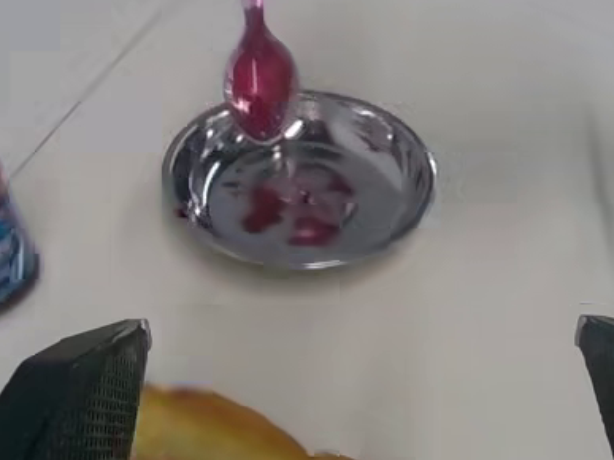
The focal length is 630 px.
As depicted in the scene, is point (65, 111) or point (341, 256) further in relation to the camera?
point (65, 111)

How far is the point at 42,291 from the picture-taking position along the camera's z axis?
29.2 cm

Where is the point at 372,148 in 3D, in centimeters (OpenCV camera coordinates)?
(3.6, -4.4, 35.0)

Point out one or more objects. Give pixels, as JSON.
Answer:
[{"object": "spoon", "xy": [257, 48]}]

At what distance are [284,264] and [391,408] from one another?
79mm

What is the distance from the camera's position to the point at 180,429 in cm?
21.9

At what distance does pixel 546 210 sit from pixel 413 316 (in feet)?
0.358

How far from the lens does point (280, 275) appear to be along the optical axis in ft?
0.989

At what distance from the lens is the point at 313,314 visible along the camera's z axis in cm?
28.5

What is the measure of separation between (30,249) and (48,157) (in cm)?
9.5

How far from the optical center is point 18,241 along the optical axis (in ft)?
0.895

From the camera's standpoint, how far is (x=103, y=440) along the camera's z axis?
0.080 meters

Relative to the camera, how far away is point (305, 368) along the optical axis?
0.264 m

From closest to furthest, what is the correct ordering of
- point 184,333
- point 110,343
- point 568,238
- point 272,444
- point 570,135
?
point 110,343, point 272,444, point 184,333, point 568,238, point 570,135

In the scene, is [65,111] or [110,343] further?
[65,111]

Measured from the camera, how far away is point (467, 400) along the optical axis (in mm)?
253

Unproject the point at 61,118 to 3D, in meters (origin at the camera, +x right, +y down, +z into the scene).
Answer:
(-0.150, -0.068, 0.393)

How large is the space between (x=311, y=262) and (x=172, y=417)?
96mm
